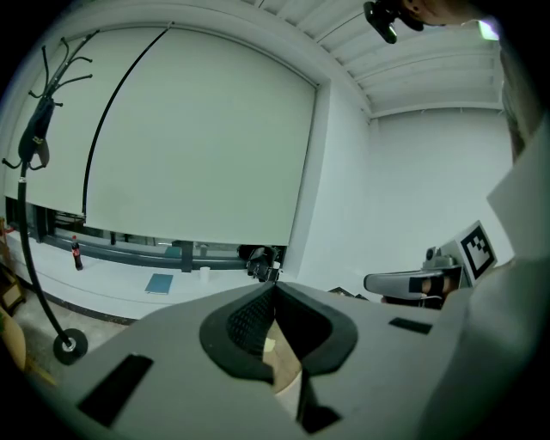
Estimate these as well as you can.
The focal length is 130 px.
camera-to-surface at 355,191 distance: 4.7 ft
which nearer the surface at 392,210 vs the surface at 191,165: the surface at 191,165
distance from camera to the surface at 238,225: 3.3 ft
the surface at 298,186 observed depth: 4.0 ft
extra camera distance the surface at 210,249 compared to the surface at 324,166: 0.9 ft
